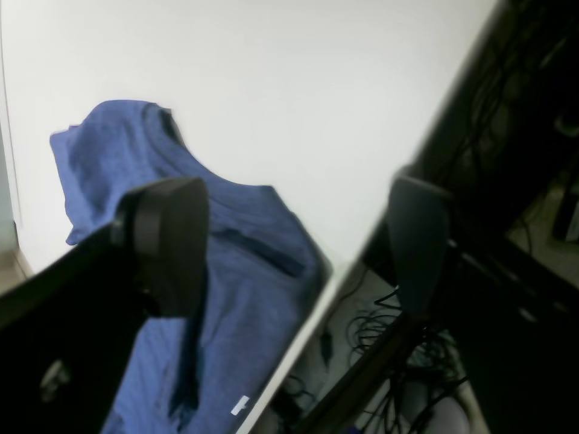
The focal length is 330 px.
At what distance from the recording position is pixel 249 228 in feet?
0.82

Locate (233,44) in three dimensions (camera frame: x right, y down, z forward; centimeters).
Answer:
(-3.6, -11.3, 22.1)

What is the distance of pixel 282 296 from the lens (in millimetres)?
238

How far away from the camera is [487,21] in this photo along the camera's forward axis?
0.12 meters

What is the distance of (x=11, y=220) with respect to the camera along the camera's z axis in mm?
854

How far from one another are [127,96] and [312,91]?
0.796ft

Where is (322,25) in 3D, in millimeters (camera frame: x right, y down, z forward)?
(18, -100, 172)

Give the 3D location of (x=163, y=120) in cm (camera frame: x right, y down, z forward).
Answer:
(-11.0, -8.6, 30.3)

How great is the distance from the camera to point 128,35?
1.038ft

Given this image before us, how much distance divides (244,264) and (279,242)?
0.04m

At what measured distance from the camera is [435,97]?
0.14 meters

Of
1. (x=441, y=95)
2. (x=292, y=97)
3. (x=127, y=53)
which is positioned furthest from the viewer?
(x=127, y=53)

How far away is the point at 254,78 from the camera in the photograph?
21.5 centimetres

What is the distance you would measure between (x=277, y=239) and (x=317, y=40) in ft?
0.41

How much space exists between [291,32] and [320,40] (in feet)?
0.07

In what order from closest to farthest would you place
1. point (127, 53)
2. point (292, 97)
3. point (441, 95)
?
point (441, 95) → point (292, 97) → point (127, 53)

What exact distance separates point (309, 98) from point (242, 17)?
0.07 meters

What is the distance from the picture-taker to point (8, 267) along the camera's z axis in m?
0.97

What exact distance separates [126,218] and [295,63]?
0.15m

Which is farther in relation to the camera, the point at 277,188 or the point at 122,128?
the point at 122,128

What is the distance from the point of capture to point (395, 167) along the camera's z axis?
16.0cm

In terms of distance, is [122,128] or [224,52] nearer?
[224,52]
